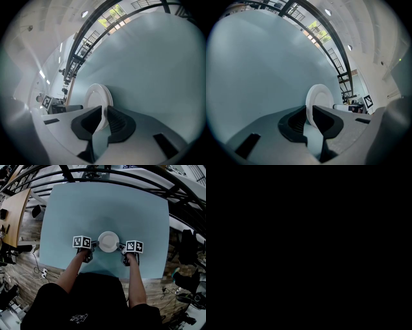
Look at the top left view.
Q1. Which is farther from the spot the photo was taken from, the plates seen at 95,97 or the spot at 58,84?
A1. That's the spot at 58,84.

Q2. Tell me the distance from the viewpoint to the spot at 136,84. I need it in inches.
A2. Maybe 3.9in.

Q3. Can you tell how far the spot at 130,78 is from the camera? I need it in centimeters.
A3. It's 11.3cm away.

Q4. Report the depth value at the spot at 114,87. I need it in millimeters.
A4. I'd estimate 142mm.

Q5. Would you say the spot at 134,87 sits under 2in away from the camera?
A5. No

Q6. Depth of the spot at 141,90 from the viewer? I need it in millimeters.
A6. The camera is 87mm from the spot at 141,90.

